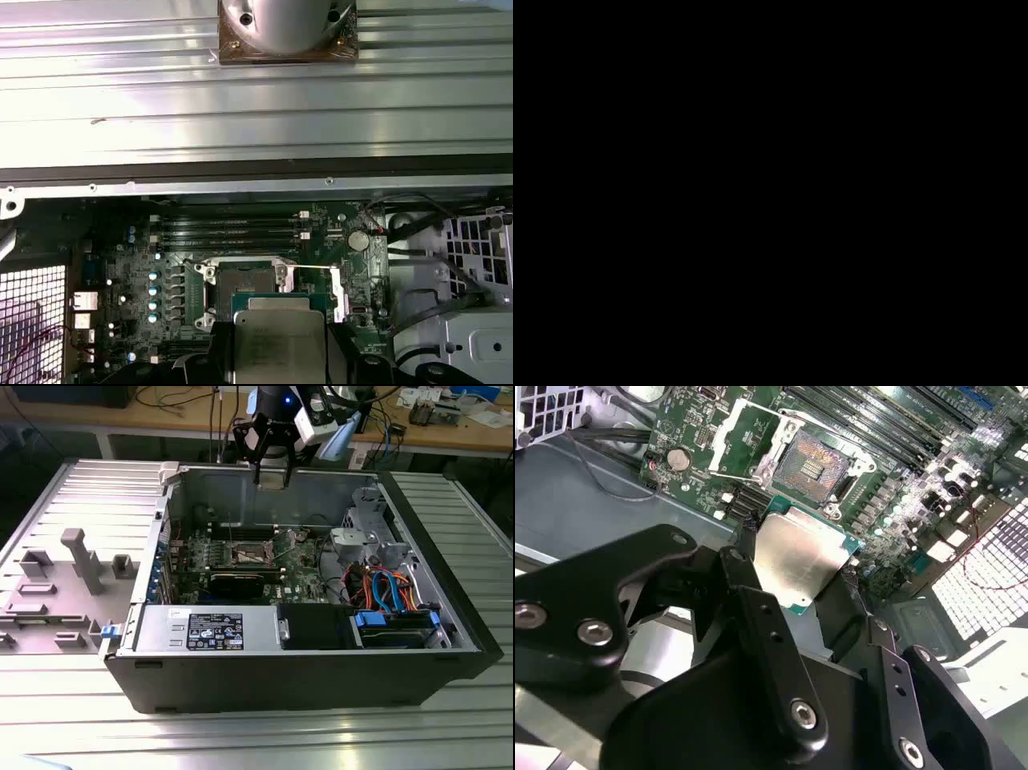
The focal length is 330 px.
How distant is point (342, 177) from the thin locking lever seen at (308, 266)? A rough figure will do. approximately 16 cm
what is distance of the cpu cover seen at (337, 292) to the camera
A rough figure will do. approximately 28 cm
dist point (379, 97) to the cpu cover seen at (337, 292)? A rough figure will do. approximately 22 cm
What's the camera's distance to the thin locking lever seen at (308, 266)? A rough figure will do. approximately 32 cm
